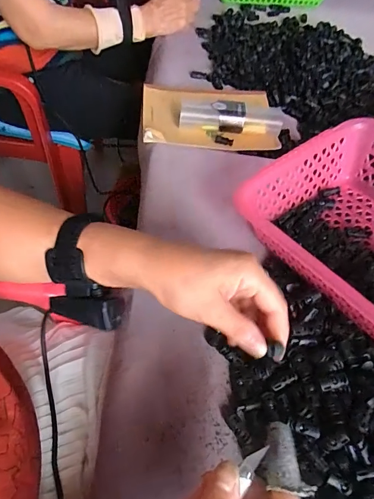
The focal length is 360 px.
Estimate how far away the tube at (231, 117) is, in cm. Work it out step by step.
Opposite edges: (178, 116), (283, 116)
True size: about 15.9 cm
Apparent size = 283 - 178 = 105 px
Distance from the camera = focal length * true size / apparent size = 360 * 15.9 / 105 = 54.5 cm
